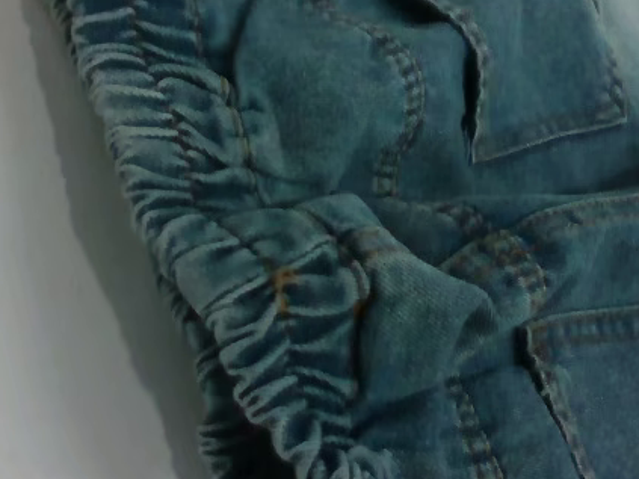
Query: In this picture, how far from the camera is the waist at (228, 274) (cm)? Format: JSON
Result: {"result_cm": 23.2}
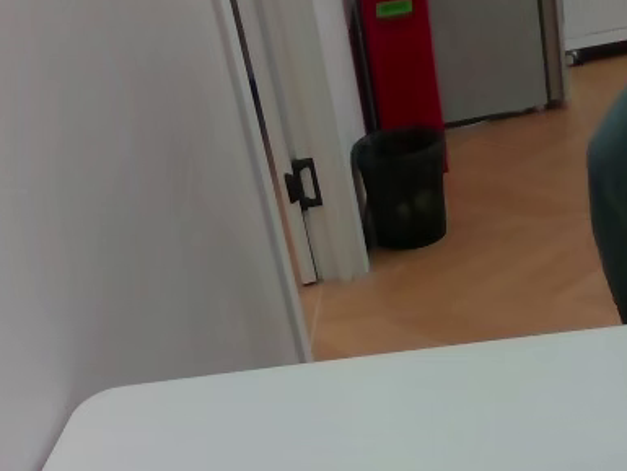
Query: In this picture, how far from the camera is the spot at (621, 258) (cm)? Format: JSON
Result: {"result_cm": 123.3}
